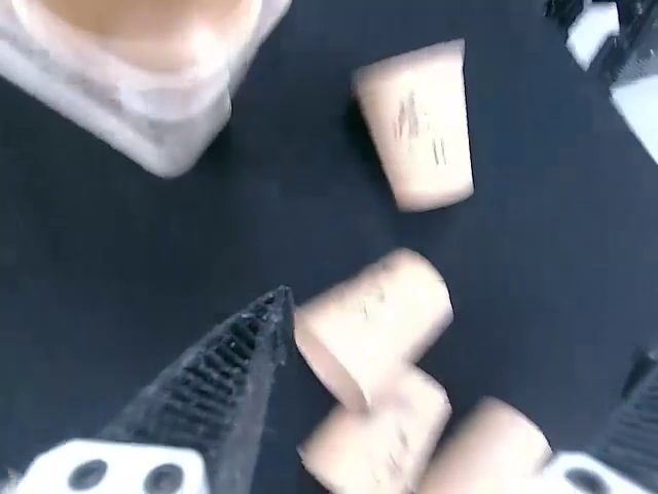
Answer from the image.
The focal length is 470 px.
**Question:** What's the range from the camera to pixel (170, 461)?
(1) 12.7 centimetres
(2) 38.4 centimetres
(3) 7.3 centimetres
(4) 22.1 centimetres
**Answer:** 3

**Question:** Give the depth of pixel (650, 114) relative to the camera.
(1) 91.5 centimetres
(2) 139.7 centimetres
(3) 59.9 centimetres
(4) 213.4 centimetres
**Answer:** 1

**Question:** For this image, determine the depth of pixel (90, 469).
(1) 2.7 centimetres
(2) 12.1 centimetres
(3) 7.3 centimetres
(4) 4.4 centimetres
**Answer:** 3

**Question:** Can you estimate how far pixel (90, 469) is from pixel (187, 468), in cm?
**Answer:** 1.5 centimetres

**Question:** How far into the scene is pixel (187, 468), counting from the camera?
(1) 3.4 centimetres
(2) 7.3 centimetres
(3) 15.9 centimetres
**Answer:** 2

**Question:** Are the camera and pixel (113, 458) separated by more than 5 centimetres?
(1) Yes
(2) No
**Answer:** 1

